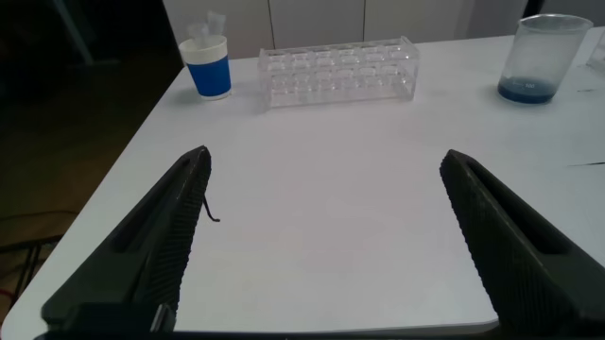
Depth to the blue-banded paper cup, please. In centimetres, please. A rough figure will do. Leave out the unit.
49
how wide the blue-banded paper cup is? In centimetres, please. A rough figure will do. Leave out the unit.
6
